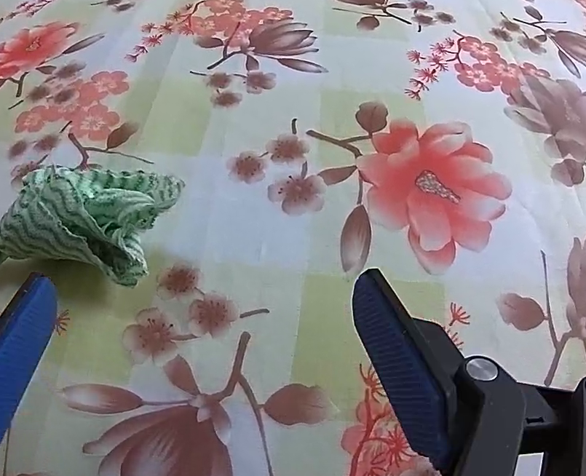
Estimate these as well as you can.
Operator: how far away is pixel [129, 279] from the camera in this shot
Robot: 16.1 centimetres
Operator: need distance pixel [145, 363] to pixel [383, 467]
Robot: 9.5 centimetres
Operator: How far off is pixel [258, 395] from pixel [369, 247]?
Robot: 7.5 centimetres
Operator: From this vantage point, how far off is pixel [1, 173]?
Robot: 20.4 centimetres
